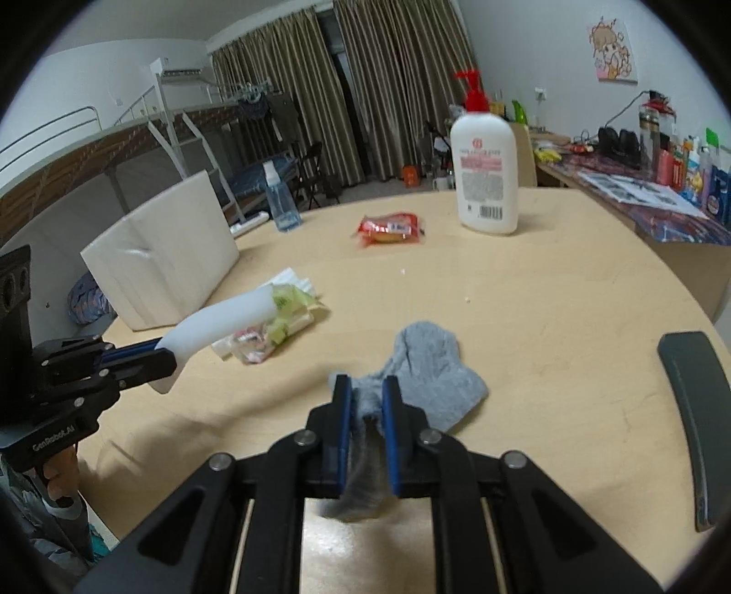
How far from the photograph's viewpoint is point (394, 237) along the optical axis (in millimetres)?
328

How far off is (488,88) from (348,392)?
344.0cm

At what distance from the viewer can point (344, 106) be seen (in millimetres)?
2795

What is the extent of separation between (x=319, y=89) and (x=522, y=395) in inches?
149.67

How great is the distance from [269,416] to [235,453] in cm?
3.8

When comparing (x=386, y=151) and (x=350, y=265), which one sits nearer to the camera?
(x=350, y=265)

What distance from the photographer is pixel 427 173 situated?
296.6 cm

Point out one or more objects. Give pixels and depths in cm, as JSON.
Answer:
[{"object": "grey sock", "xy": [430, 366], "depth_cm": 16.6}]

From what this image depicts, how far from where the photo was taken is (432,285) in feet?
0.842

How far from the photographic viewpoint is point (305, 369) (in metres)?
0.210

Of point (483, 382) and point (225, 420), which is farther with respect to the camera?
point (225, 420)

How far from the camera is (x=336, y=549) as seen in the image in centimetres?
10.5

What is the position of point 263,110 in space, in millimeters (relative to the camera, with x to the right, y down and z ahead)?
(-1034, -2033, 2163)

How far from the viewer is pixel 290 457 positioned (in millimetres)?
69

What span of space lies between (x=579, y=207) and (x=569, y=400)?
0.365 metres

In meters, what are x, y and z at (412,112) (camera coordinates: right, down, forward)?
(0.548, -2.352, 2.676)

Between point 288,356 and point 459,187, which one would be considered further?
point 459,187

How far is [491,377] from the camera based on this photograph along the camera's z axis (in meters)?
0.168
